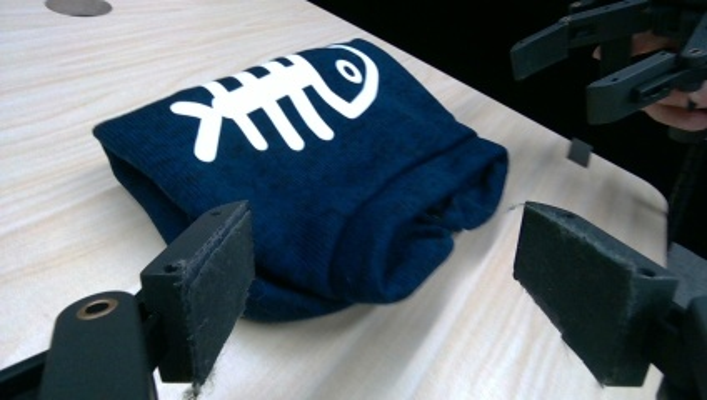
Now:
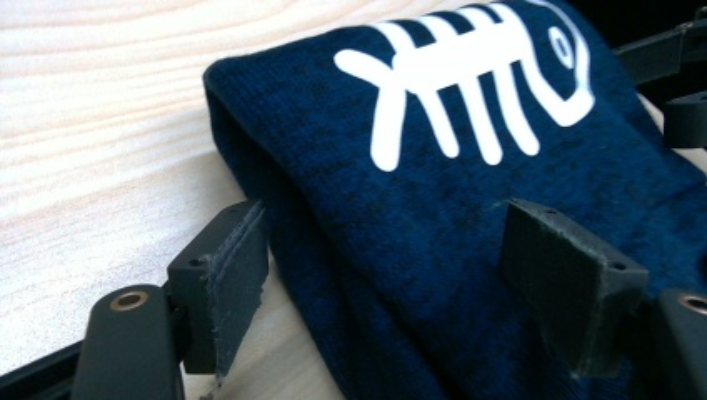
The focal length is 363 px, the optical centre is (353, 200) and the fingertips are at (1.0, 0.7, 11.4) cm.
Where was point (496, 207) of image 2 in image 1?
[303, 175]
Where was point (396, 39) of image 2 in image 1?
[214, 89]
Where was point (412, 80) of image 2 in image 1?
[227, 111]
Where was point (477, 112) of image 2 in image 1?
[280, 121]
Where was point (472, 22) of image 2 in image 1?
[269, 69]
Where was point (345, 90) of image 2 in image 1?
[177, 123]
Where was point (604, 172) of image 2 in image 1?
[382, 140]
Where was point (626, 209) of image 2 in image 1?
[393, 158]
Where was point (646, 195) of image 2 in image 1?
[414, 149]
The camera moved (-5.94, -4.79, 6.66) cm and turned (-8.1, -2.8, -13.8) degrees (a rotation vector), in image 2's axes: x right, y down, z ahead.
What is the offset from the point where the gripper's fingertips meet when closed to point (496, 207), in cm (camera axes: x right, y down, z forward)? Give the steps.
Match in image 1: (303, 175)
Lens distortion: small
Corrected for the turn = (303, 175) rotated by (8.1, 2.8, 13.8) degrees = (334, 114)
Shift in x = 334 - 496 = -162 px
Pixels from centre = 334 - 353 = -19 px
Depth = (focal length * move right - pixels from centre * move ahead) / shift = (363 * (-5.94) - (-19) * 6.66) / (-162) = (-2156.22 - (-126.54)) / (-162) = -2029.68 / (-162) = 12.5 cm
Right of the camera = (x - centre x) * depth / focal length = (496 - 353) * 12.5 / 363 = 4.9 cm
Down from the camera = (y - centre y) * depth / focal length = (207 - 200) * 12.5 / 363 = 0.2 cm
Offset = (right, down, depth) - fingertips = (4.9, 0.2, 12.5) - (1.0, 0.7, 11.4) = (3.9, -0.5, 1.1) cm
Between the fingers? maybe
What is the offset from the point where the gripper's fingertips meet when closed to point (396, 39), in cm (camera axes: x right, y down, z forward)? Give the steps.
Match in image 1: (214, 89)
Lens distortion: small
Corrected for the turn = (214, 89) rotated by (8.1, 2.8, 13.8) degrees = (264, 3)
Shift in x = 264 - 396 = -132 px
Pixels from centre = 264 - 353 = -89 px
Depth = (focal length * move right - pixels from centre * move ahead) / shift = (363 * (-5.94) - (-89) * 6.66) / (-132) = (-2156.22 - (-592.74)) / (-132) = -1563.48 / (-132) = 11.8 cm
Right of the camera = (x - centre x) * depth / focal length = (396 - 353) * 11.8 / 363 = 1.4 cm
Down from the camera = (y - centre y) * depth / focal length = (39 - 200) * 11.8 / 363 = -5.2 cm
Offset = (right, down, depth) - fingertips = (1.4, -5.2, 11.8) - (1.0, 0.7, 11.4) = (0.4, -5.9, 0.4) cm
Between the fingers? no
